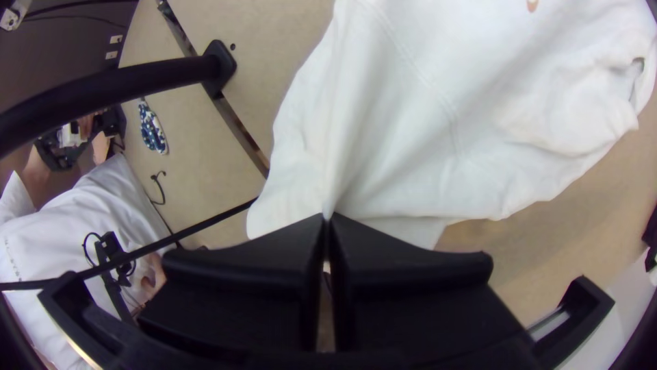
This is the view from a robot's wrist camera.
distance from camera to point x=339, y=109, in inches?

Close to 4.3 inches.

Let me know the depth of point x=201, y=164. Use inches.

The depth is 11.2 inches.

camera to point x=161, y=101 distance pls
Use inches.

Roughly 10.9 inches.

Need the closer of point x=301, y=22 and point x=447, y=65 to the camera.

Point x=447, y=65 sits closer.

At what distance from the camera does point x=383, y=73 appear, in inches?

The depth is 4.6 inches.

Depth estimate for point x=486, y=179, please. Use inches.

It's about 5.4 inches away.

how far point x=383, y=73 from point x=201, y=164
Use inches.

Roughly 10.6 inches.

